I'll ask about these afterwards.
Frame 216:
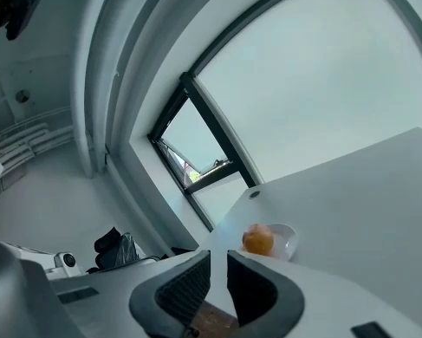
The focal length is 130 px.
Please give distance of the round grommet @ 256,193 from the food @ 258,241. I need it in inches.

15.5

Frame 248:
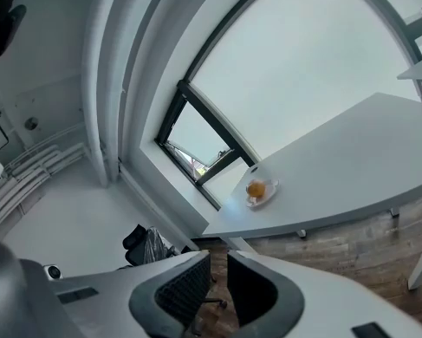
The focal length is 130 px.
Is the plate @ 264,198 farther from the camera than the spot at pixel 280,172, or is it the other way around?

spot at pixel 280,172

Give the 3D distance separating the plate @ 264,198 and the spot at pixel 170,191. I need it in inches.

63.1

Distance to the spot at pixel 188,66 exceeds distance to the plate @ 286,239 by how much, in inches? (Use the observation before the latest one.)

27.1

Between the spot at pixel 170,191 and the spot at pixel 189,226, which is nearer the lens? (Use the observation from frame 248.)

spot at pixel 170,191

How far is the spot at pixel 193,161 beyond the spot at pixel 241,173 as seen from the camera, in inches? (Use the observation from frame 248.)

20.7

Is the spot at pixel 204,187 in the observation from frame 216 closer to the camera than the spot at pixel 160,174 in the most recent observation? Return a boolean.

True

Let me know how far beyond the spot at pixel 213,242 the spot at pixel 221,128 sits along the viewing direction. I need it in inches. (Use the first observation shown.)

22.4

